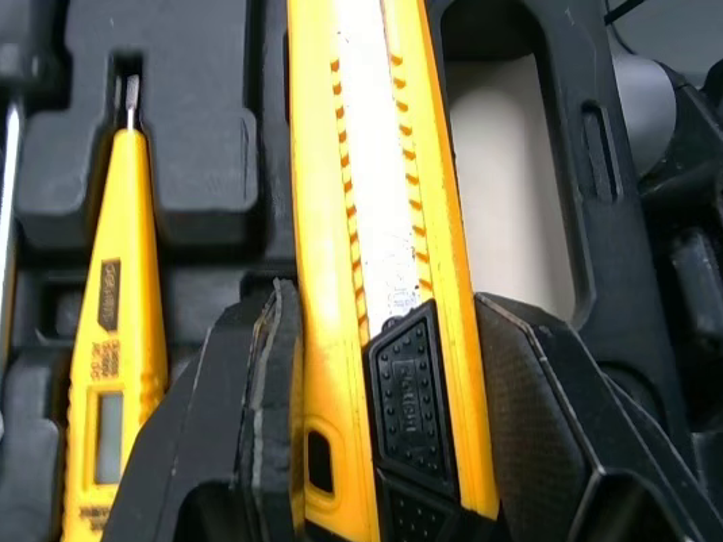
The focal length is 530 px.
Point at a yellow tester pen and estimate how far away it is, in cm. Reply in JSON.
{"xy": [118, 357], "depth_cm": 9.8}
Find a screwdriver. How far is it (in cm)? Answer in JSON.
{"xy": [14, 68], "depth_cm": 11.4}
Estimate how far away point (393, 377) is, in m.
0.087
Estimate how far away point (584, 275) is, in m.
0.116
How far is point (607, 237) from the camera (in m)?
0.119
